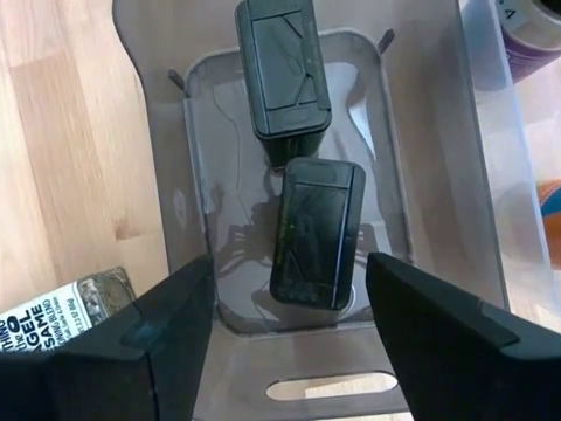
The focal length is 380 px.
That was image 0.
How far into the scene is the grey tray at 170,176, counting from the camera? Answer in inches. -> 9.3
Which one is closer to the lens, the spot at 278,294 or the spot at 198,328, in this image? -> spot at 198,328
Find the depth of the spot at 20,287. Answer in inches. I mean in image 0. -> 9.3
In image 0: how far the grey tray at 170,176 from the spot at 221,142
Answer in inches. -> 1.5
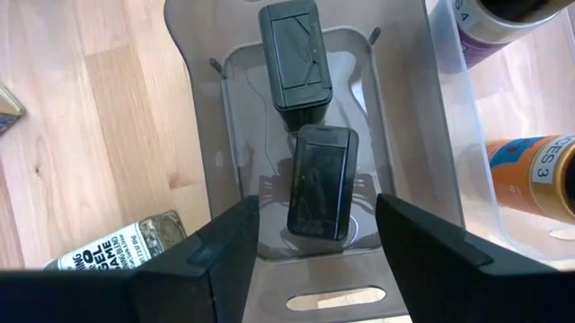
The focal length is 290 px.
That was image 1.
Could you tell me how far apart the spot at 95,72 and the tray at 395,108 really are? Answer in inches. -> 9.9
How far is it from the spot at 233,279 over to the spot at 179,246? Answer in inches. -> 0.7
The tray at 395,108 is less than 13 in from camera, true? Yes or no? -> Yes
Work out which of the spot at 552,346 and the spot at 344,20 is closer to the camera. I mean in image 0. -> spot at 552,346
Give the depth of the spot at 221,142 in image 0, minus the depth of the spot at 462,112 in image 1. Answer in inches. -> 3.4
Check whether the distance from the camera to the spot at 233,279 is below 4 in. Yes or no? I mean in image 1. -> Yes
